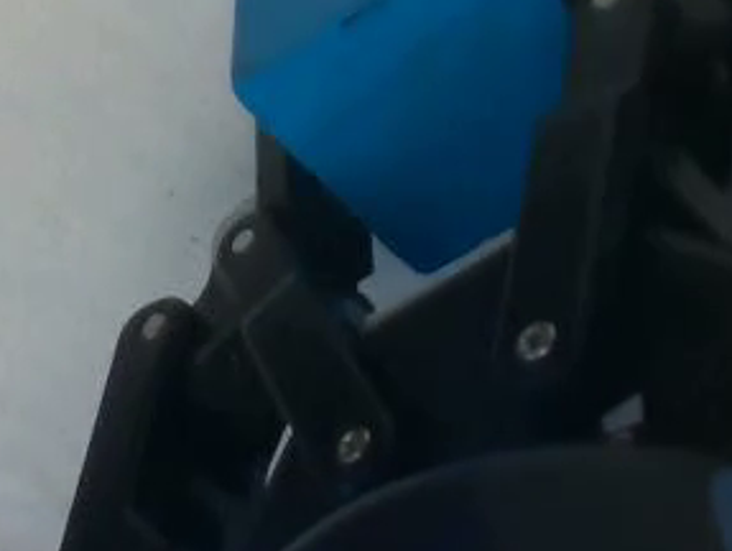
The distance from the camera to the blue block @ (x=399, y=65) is 0.228 meters.
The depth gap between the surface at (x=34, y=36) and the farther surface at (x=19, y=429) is 0.071 meters.
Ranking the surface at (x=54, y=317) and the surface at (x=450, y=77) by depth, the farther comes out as the surface at (x=54, y=317).
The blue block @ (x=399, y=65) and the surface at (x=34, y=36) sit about 0.088 meters from each other.
